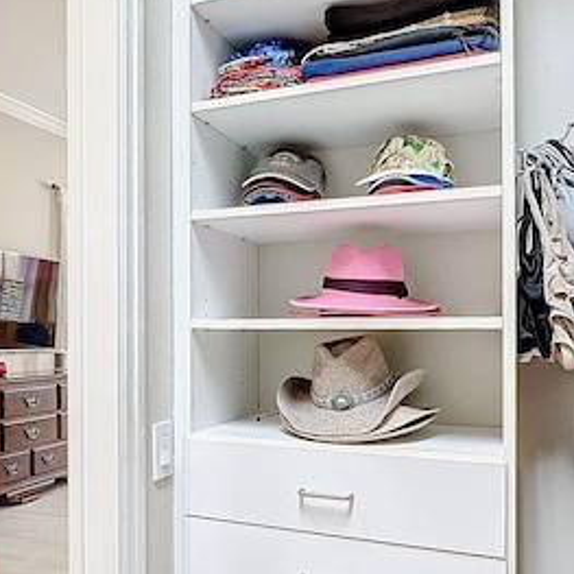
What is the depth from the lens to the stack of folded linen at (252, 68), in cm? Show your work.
Opposite edges: (218, 72), (302, 58)
Actual span parallel to the image plane: about 19.3 cm
Span in pixels = sqrt((302 - 218)^2 + (72 - 58)^2) = 85 px
Focal length: about 650 px
Depth = focal length * actual span / span in pixels = 650 * 19.3 / 85 = 147.6 cm
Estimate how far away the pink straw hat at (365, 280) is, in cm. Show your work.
Opposite edges: (290, 305), (438, 305)
Actual span parallel to the image plane: about 31.2 cm
Span in pixels = 438 - 290 = 148 px
Depth = focal length * actual span / span in pixels = 650 * 31.2 / 148 = 137.0 cm
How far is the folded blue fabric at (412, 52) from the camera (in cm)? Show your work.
Opposite edges: (300, 71), (499, 39)
Actual span parallel to the image plane: about 39.6 cm
Span in pixels = sqrt((499 - 300)^2 + (71 - 39)^2) = 202 px
Depth = focal length * actual span / span in pixels = 650 * 39.6 / 202 = 127.4 cm
